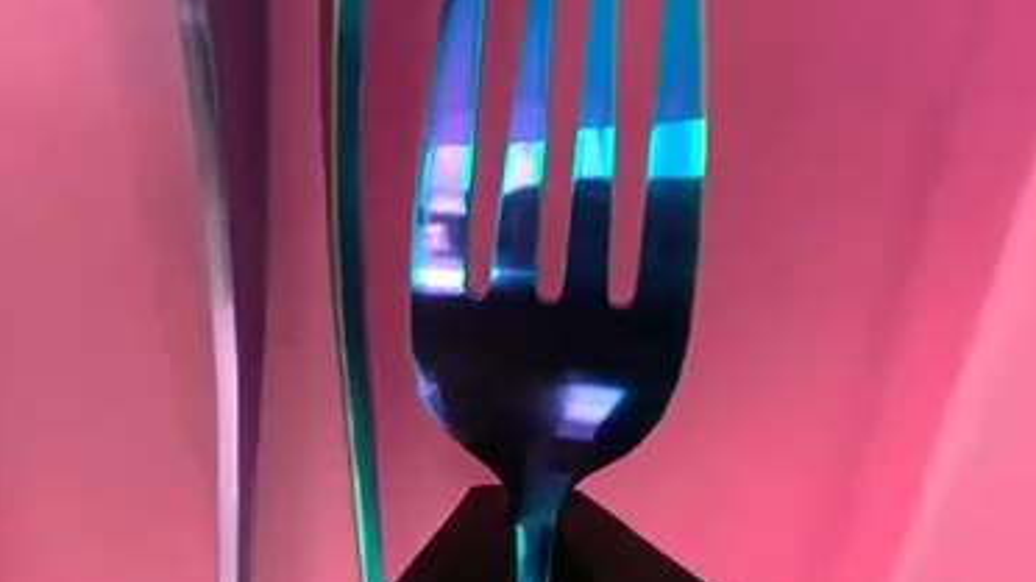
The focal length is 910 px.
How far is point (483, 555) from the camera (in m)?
0.085
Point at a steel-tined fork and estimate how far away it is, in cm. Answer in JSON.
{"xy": [544, 374], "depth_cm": 9.3}
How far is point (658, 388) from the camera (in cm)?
9.3
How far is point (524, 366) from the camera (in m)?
0.092
